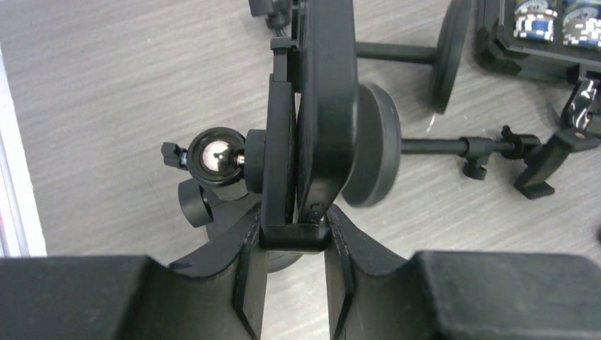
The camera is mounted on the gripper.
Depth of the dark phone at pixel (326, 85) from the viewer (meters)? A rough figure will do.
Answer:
0.07 meters
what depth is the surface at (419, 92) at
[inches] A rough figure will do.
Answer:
14 inches
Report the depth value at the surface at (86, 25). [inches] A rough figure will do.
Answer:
14 inches
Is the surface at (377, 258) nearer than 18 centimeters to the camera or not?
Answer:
yep
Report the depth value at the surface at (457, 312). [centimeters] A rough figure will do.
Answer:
3 centimeters
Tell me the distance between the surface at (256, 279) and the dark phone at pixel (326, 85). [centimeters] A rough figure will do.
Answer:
6 centimeters
